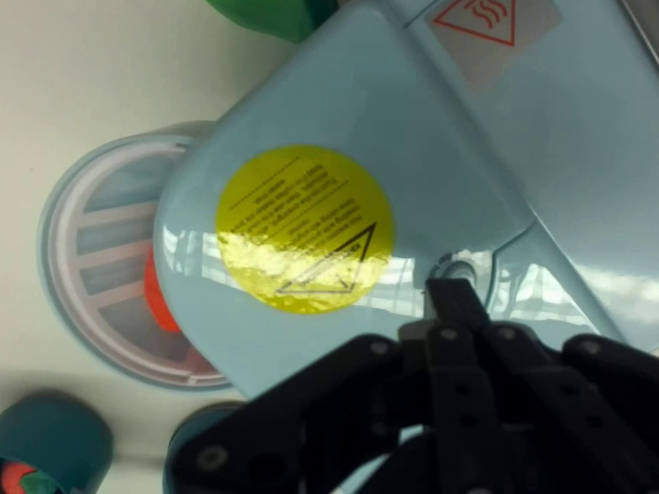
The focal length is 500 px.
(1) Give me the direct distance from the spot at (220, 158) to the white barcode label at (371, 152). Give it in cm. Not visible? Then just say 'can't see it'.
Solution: can't see it
(2) Tell me the distance from the viewpoint to the small round button. Give it in cm. Not visible? Then just say 'can't see it'.
Solution: 18.4
(3) Guess how far the spot at (520, 465) is from the lens. Give it in cm.
Solution: 8.4
(4) When you look at this picture and think about how far things are from the camera, which would you say is nearer, the spot at (526, 39) or the spot at (149, 295)?
Solution: spot at (526, 39)
